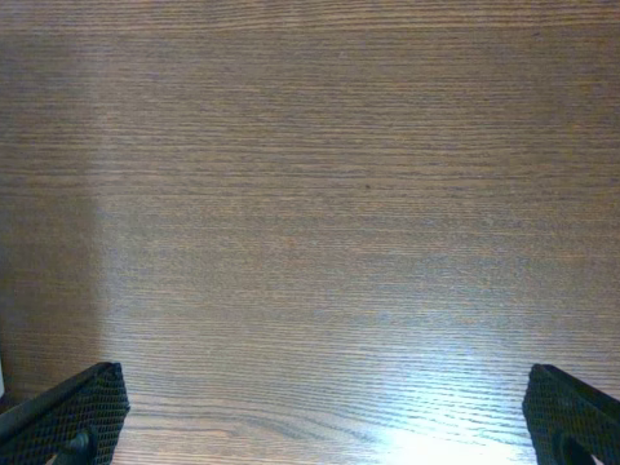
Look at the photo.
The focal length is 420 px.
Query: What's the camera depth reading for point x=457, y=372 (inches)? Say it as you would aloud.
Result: Eleven inches.
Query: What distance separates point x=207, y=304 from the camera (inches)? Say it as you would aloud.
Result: Eleven inches.
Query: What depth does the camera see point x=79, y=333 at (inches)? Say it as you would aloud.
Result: Twelve inches.
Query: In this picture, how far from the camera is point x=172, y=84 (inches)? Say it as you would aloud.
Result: Eleven inches.
